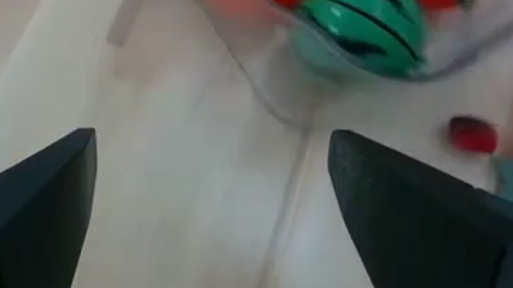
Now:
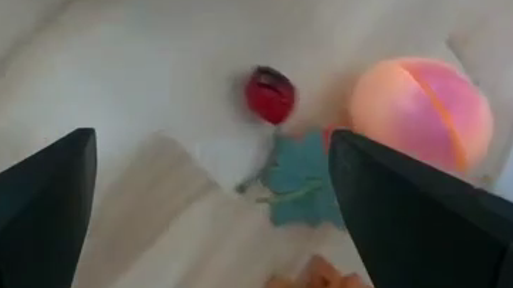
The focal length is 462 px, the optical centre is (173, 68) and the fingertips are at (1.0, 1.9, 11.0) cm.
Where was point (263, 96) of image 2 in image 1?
[468, 138]
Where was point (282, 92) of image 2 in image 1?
[481, 130]
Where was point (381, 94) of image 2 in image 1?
out of view
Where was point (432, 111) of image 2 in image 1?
out of view
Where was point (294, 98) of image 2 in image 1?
[494, 130]
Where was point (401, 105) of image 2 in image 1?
out of view
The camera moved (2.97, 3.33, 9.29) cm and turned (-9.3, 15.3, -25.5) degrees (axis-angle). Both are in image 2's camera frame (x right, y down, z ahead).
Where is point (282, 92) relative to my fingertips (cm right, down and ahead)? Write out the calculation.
In image 1: (481, 130)
Lens distortion: small
Corrected for the turn = (481, 130) rotated by (9.3, -15.3, 25.5) degrees = (293, 138)
Parallax in y = 138 - 92 = 46 px
Pixels from centre = 138 - 68 = 70 px
Depth = (focal length * move down - pixels from centre * move ahead) / parallax = (462 * 3.33 - 70 * 9.29) / 46 = (1538.46 - 650.3) / 46 = 888.16 / 46 = 19.3 cm
Right of the camera = (x - centre x) * depth / focal length = (282 - 173) * 19.3 / 462 = 4.6 cm
Down from the camera = (y - centre y) * depth / focal length = (92 - 68) * 19.3 / 462 = 1.0 cm
Offset = (right, down, depth) - fingertips = (4.6, 1.0, 19.3) - (1.0, 1.9, 11.0) = (3.6, -0.9, 8.3) cm
Would the fingertips close on that exact spot? no
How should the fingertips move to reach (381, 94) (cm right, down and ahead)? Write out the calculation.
In image 1: out of view, so can't triangulate
Depth: about 18.0 cm
Right of the camera = (x - centre x) * depth / focal length = (381 - 173) * 18.0 / 462 = 8.1 cm
Down from the camera = (y - centre y) * depth / focal length = (94 - 68) * 18.0 / 462 = 1.0 cm
Offset = (right, down, depth) - fingertips = (8.1, 1.0, 18.0) - (1.0, 1.9, 11.0) = (7.1, -0.9, 7.0) cm
Would the fingertips close on that exact spot? no
